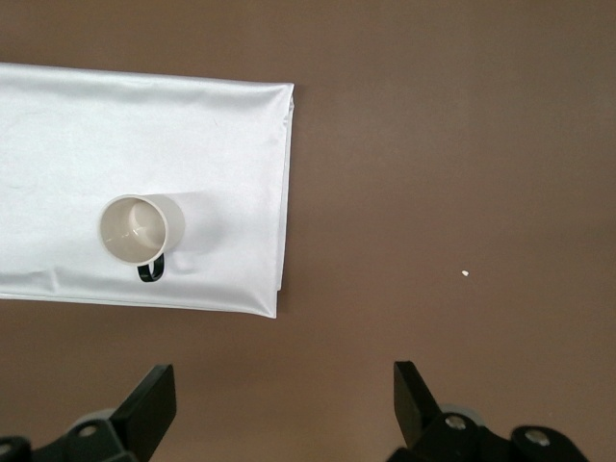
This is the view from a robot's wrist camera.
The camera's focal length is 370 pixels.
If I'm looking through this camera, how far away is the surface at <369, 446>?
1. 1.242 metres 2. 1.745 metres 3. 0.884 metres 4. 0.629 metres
4.
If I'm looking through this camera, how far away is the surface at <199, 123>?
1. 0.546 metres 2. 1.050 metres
1.
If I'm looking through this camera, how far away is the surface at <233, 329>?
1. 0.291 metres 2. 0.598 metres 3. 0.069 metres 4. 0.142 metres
2.
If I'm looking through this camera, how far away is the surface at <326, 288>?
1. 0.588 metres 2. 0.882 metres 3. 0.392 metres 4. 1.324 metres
1.
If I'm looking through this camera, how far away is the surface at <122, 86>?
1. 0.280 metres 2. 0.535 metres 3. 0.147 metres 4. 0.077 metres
2.
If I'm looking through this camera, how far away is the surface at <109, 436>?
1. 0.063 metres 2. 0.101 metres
2.
